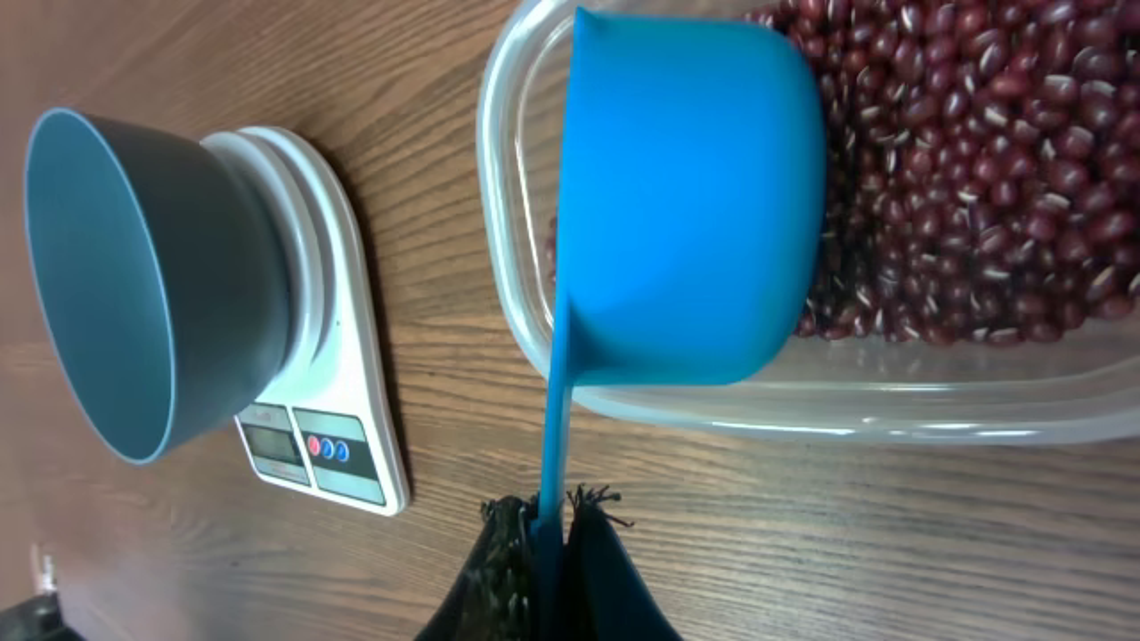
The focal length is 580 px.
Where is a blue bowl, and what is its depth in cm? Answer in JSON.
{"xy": [152, 241], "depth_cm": 21.9}
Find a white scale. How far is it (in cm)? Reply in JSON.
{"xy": [314, 428], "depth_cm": 33.6}
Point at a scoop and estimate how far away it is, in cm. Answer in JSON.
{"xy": [695, 145], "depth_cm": 10.7}
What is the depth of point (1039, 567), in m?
0.167
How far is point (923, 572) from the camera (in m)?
0.185
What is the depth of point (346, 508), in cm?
37.0
